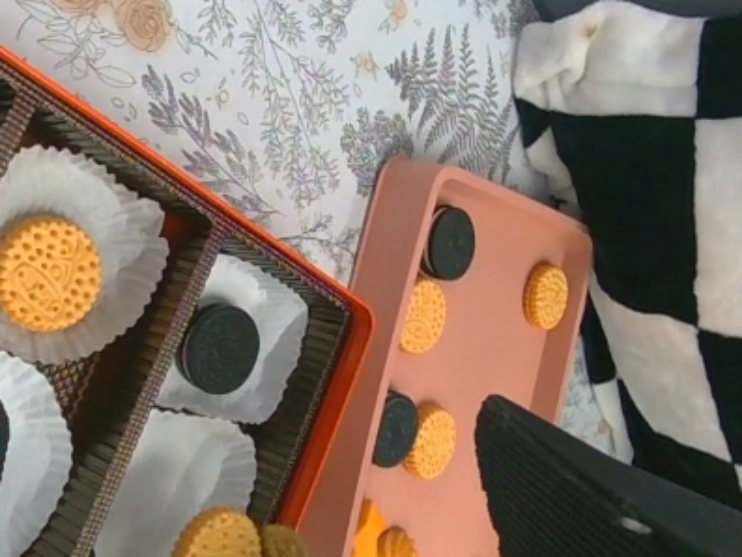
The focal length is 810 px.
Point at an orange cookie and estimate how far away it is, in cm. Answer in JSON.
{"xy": [43, 270], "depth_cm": 32.9}
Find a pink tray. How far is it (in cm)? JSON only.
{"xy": [496, 357], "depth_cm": 56.9}
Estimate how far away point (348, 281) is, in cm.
48.7
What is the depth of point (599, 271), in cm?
61.8
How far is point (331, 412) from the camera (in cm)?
41.0
